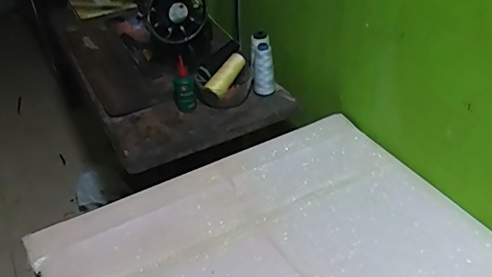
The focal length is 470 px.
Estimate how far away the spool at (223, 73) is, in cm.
99.5
